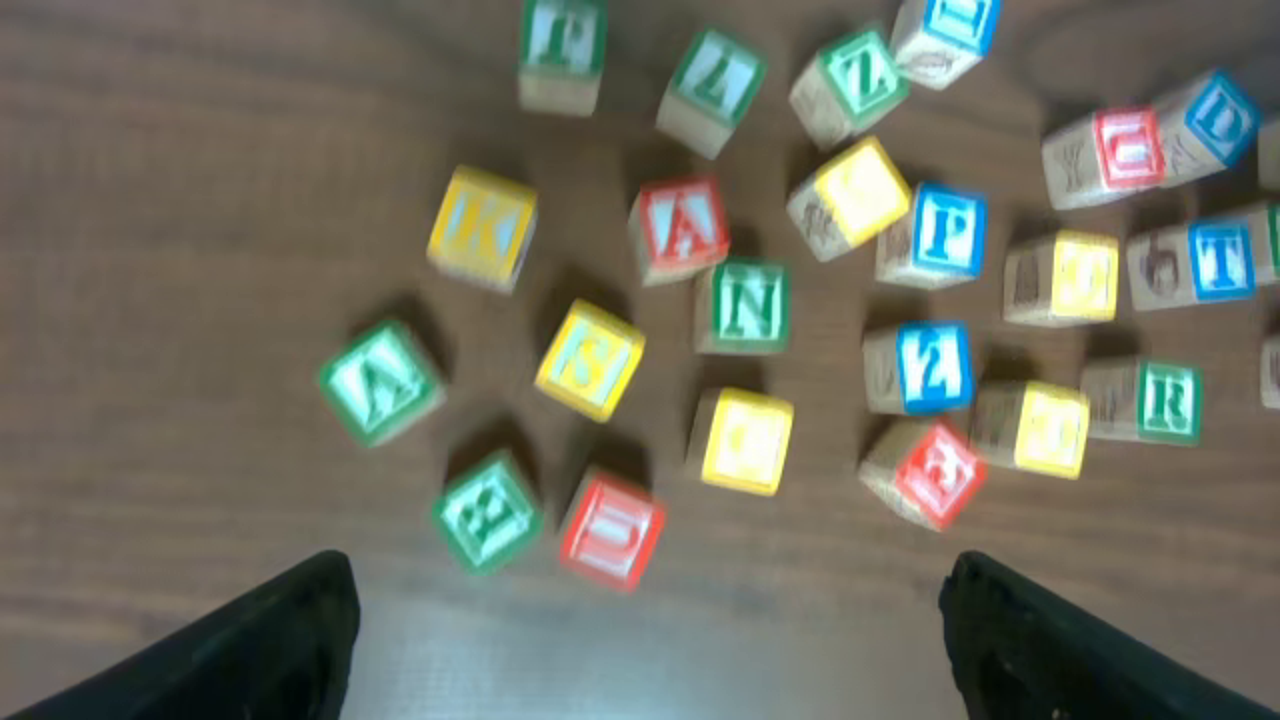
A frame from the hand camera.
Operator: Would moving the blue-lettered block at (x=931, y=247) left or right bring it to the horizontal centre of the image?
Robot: left
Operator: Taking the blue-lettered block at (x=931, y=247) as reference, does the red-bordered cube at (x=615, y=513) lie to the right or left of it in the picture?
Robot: left
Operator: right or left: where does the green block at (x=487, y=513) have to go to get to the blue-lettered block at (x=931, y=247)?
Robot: right
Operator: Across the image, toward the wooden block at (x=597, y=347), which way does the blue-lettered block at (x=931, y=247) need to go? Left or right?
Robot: left
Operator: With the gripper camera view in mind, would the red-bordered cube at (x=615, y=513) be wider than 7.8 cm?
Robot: no
